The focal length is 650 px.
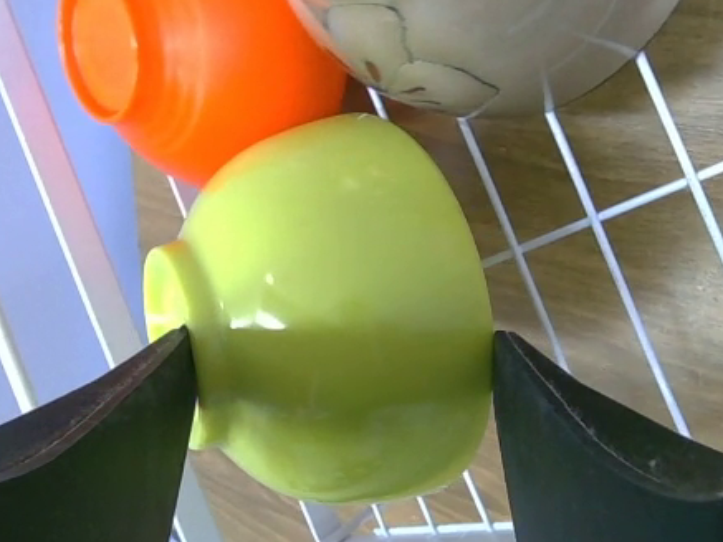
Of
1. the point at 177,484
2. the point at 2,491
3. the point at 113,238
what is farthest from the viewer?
the point at 113,238

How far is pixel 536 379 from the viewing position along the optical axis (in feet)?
0.359

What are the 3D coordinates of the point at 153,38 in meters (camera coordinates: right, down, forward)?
(-0.061, -0.068, 0.189)

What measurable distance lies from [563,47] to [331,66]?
3.50 inches

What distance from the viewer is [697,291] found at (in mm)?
200

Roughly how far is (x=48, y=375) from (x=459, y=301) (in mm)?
389

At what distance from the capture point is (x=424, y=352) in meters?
0.138

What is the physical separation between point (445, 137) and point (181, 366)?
151mm

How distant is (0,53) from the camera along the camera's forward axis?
23.9cm

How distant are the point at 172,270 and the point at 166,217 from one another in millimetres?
257

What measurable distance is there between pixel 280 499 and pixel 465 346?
0.283 meters

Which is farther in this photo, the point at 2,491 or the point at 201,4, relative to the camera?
the point at 201,4

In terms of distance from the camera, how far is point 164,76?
0.634ft

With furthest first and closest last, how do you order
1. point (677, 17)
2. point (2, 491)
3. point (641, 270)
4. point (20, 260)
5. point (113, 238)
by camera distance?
point (113, 238) → point (20, 260) → point (641, 270) → point (677, 17) → point (2, 491)

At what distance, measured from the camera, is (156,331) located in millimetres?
160

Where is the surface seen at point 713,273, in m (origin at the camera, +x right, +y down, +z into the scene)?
(0.108, 0.001, 0.196)

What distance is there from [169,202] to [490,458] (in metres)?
0.235

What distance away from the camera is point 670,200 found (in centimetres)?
19.9

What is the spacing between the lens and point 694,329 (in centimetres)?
20.4

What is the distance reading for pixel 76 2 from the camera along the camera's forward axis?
208 millimetres

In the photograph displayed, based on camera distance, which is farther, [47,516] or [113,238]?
[113,238]

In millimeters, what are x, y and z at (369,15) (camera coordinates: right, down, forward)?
(2, -53, 134)

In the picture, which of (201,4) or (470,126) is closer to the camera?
(201,4)
